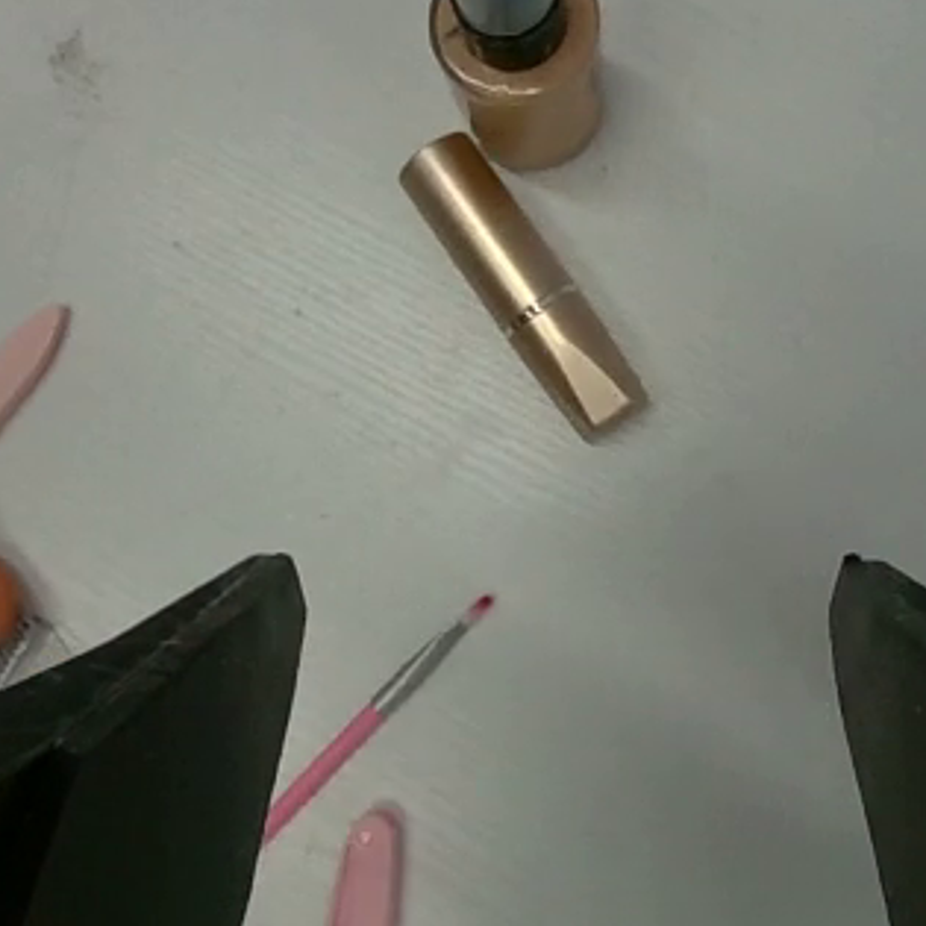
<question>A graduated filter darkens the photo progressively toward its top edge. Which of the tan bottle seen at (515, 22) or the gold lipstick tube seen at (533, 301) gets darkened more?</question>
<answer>the tan bottle</answer>
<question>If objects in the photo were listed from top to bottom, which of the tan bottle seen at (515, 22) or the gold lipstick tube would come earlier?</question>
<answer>the tan bottle</answer>
